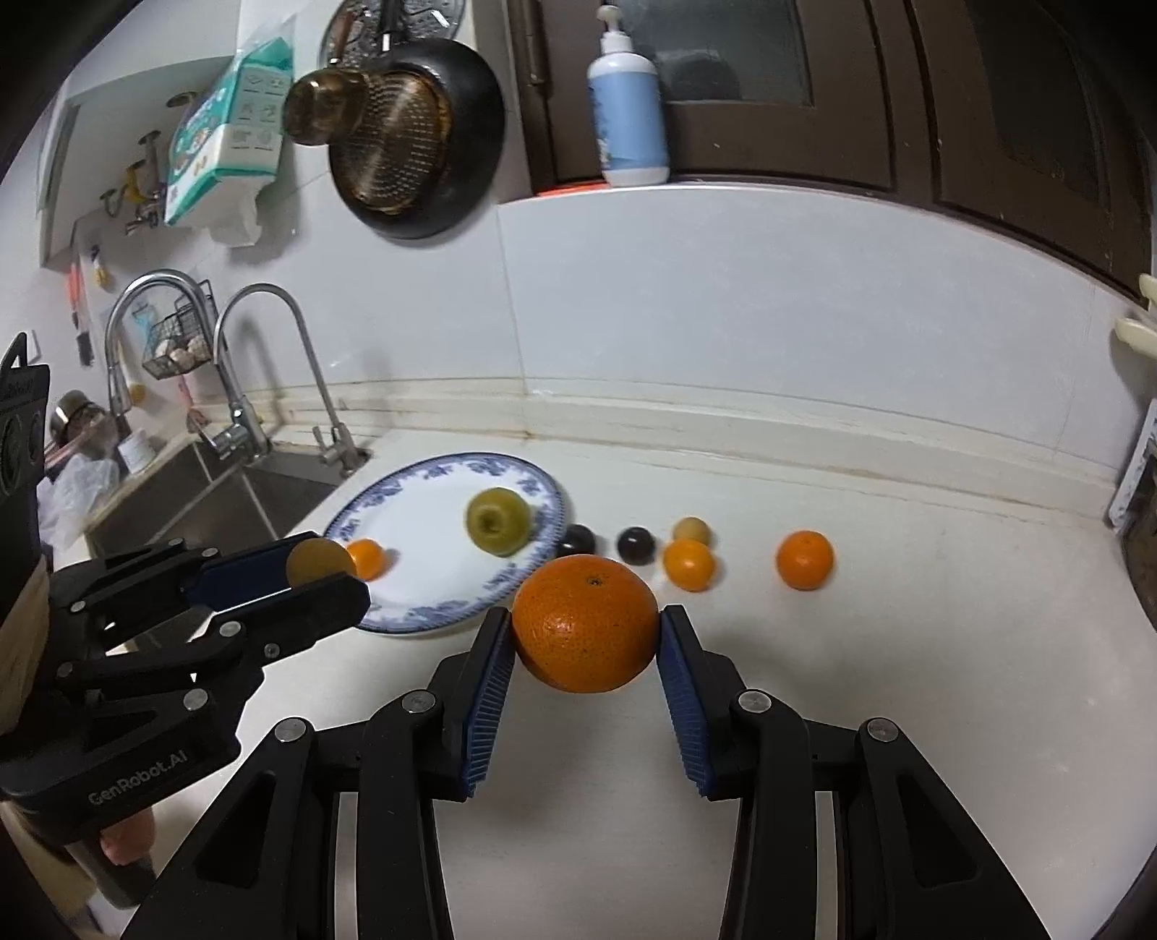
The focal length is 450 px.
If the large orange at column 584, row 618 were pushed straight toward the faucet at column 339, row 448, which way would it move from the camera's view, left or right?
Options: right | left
left
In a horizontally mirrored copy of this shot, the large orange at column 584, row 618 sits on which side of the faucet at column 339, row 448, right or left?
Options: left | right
left
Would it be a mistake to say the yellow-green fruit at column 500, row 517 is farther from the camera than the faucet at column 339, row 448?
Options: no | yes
yes
